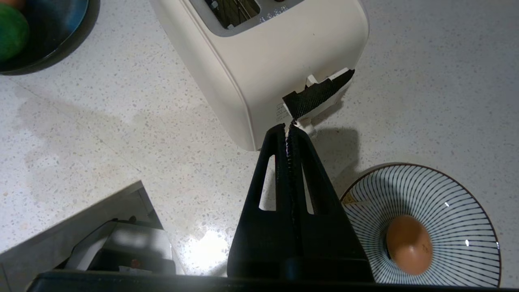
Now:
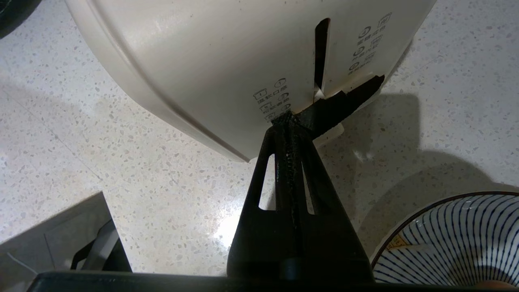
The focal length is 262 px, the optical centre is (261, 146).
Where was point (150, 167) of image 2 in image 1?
[179, 161]
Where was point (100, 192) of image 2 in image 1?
[139, 181]
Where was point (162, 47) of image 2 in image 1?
[252, 85]
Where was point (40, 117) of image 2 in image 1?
[87, 126]
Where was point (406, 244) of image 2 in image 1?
[354, 201]
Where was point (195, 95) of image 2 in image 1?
[258, 104]
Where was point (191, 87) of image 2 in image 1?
[259, 101]
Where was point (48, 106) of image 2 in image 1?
[93, 117]
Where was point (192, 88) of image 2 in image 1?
[259, 101]
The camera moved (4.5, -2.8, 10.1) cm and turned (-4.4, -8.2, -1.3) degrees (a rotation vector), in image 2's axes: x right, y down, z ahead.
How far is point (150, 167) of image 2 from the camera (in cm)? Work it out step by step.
In image 1: (179, 161)
Lens distortion: small
Without the rotation = (179, 161) rotated by (4.4, 8.2, 1.3) degrees = (219, 139)
Shift in x = 219 - 150 = 69 px
Pixels from centre = 219 - 261 = -42 px
Depth = (focal length * move right - pixels from centre * move ahead) / shift = (262 * 4.5 - (-42) * 10.1) / 69 = (1179 - (-424.2)) / 69 = 1603.2 / 69 = 23.2 cm
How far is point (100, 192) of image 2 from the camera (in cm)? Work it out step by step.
In image 1: (139, 181)
Lens distortion: small
Without the rotation = (139, 181) rotated by (4.4, 8.2, 1.3) degrees = (182, 157)
Shift in x = 182 - 100 = 82 px
Pixels from centre = 182 - 261 = -79 px
Depth = (focal length * move right - pixels from centre * move ahead) / shift = (262 * 4.5 - (-79) * 10.1) / 82 = (1179 - (-797.9)) / 82 = 1976.9 / 82 = 24.1 cm
